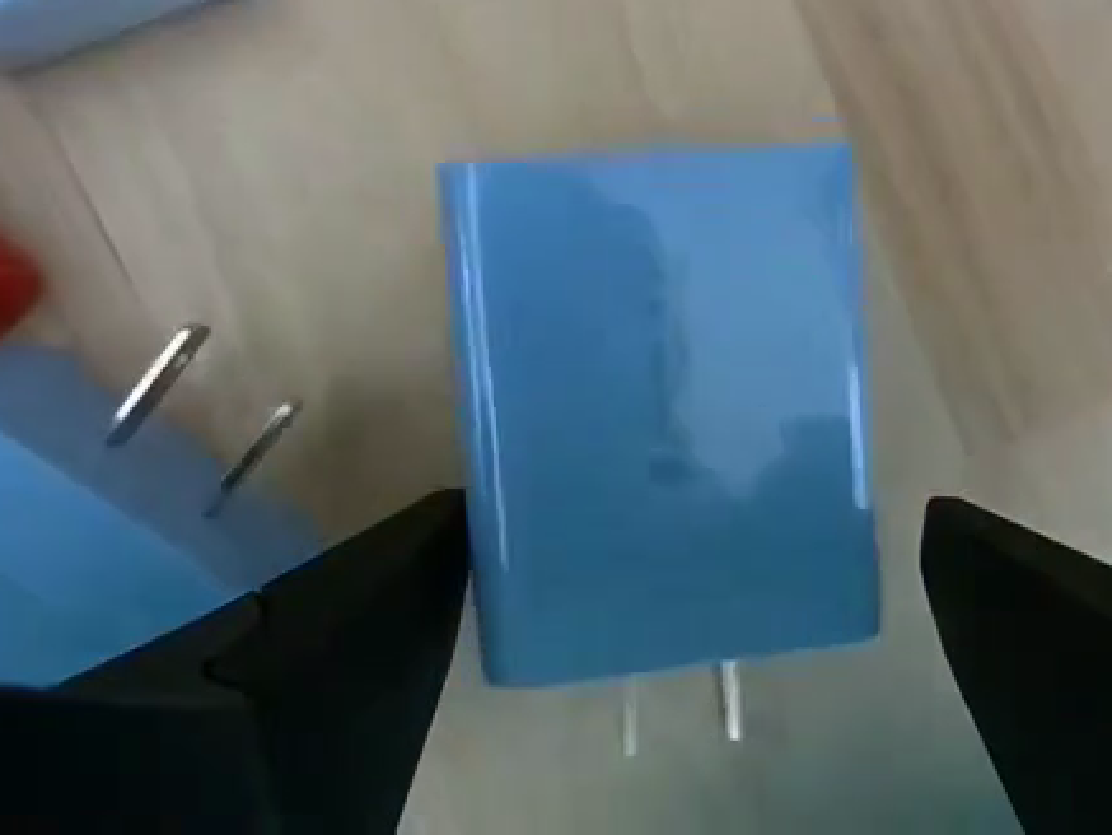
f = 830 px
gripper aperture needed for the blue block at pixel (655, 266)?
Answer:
About 4.3 cm
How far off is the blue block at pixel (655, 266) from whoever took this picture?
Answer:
About 8.6 cm
